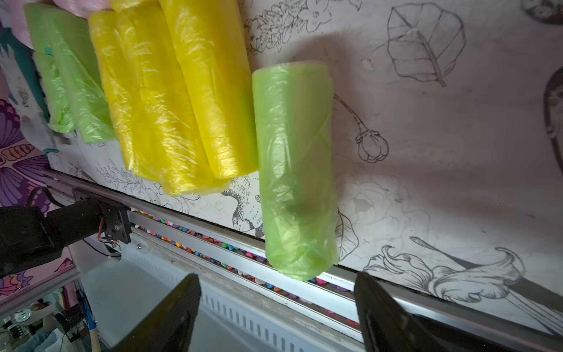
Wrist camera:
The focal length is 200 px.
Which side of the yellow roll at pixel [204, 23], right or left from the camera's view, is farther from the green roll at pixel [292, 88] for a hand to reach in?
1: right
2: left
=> 2
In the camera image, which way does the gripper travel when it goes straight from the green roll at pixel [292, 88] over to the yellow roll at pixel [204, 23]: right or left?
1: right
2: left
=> 2
